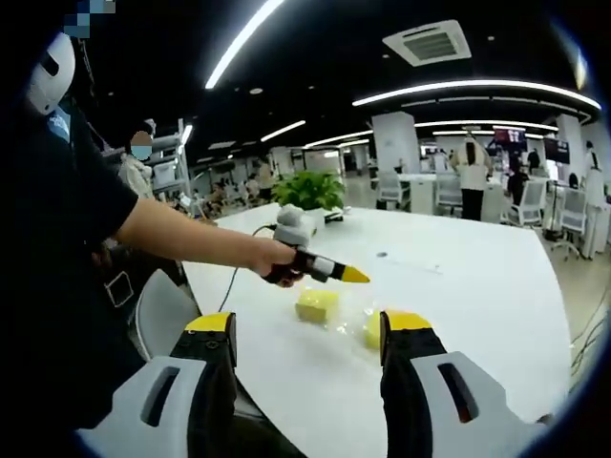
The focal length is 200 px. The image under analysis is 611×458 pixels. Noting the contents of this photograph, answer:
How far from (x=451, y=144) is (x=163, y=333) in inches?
284.97

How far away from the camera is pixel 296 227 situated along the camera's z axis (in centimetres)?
35.2

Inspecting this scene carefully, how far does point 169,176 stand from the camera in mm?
1965

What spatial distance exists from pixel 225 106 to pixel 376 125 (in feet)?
13.735

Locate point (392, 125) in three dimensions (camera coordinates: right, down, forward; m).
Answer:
(2.457, -2.893, 4.929)

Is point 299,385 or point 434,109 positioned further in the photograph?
point 434,109

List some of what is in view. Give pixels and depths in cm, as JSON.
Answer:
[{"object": "potted plant", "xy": [308, 190], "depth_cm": 94.0}, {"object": "square yellow block", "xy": [315, 304], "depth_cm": 42.5}, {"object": "round block", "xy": [374, 329], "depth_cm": 32.4}, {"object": "chair", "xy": [157, 315], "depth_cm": 31.5}]

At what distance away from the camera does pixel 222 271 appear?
0.738 m

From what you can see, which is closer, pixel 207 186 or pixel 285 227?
pixel 285 227

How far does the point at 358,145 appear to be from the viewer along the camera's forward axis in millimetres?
5575

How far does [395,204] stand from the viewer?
3.441m

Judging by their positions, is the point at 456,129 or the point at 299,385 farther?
the point at 456,129

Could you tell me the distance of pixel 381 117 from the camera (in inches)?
199.16

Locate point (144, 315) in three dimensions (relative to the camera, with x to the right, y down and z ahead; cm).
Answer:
(-32.1, 17.7, 27.2)

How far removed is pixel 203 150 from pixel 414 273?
20.241 ft

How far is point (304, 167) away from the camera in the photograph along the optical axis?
18.635ft

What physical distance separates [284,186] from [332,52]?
2672 millimetres

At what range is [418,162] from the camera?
17.020 feet
